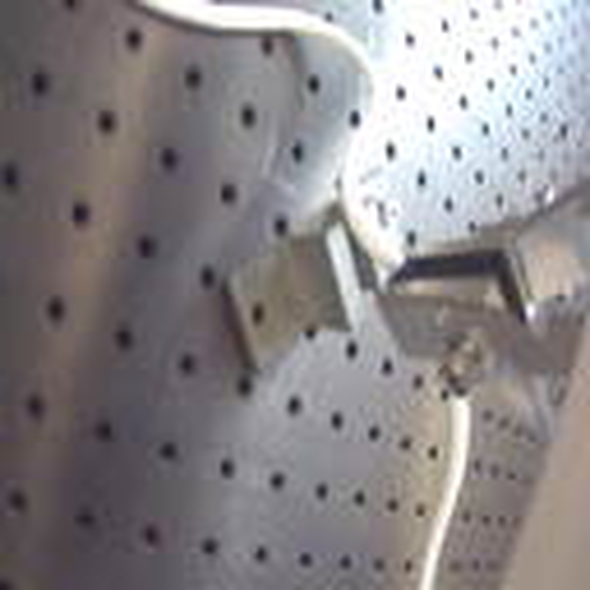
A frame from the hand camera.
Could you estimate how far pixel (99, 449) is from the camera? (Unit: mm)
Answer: 148 mm
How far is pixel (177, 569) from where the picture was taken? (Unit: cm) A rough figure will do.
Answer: 17 cm
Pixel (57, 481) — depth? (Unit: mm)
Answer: 139 mm
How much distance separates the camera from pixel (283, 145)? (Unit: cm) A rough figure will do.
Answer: 19 cm
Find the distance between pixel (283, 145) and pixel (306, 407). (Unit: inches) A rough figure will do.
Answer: 3 in
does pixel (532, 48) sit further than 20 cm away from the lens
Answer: yes
